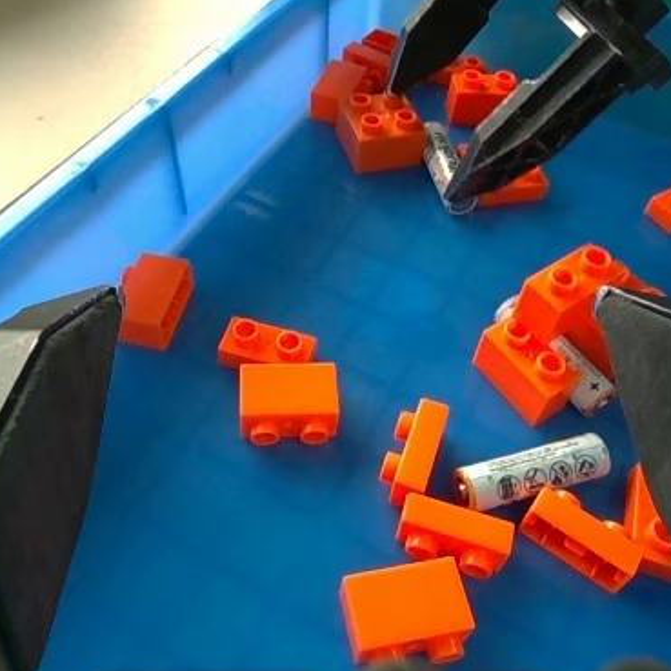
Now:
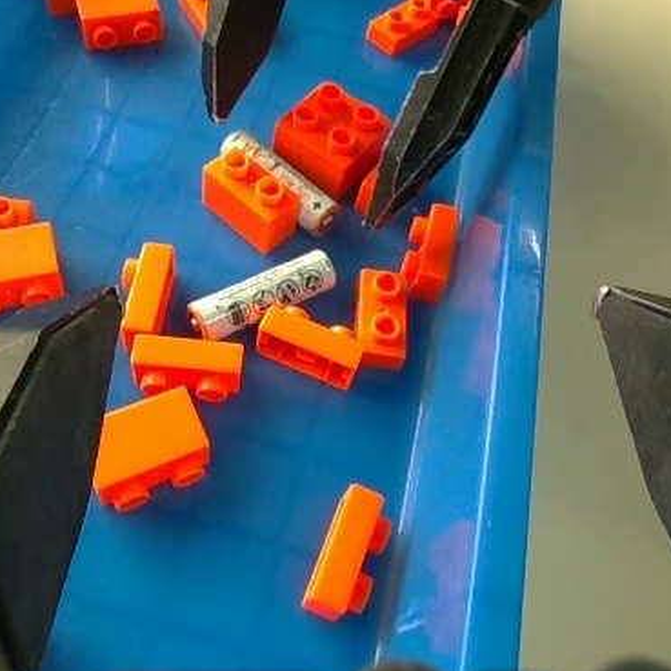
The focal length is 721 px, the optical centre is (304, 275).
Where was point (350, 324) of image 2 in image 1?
[621, 521]
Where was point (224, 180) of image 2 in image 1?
[503, 347]
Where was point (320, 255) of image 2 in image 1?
[596, 440]
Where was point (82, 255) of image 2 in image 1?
[358, 399]
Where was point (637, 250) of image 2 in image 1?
out of view
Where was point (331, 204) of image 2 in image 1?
[609, 387]
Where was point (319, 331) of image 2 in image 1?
[591, 523]
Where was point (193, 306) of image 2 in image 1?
[463, 471]
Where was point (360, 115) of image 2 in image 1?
hidden
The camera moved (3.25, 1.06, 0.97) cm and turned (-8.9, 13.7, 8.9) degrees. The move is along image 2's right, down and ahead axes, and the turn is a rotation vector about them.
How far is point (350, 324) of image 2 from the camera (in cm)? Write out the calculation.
Match in image 1: (621, 521)
Lens distortion: small
Without the rotation = (621, 521) rotated by (8.9, -13.7, -8.9) degrees = (447, 355)
Disparity in x = 447 - 350 = 97 px
Pixels from centre = 447 - 304 = 143 px
Depth = (focal length * move right - pixels from centre * move ahead) / disparity = (721 * 3.25 - 143 * 0.97) / 97 = (2343.25 - 138.71) / 97 = 2204.54 / 97 = 22.7 cm
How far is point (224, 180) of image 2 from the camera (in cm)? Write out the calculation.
Match in image 1: (503, 347)
Lens distortion: small
Without the rotation = (503, 347) rotated by (8.9, -13.7, -8.9) degrees = (326, 217)
Disparity in x = 326 - 224 = 102 px
Pixels from centre = 326 - 304 = 22 px
Depth = (focal length * move right - pixels from centre * move ahead) / disparity = (721 * 3.25 - 22 * 0.97) / 102 = (2343.25 - 21.34) / 102 = 2321.91 / 102 = 22.8 cm
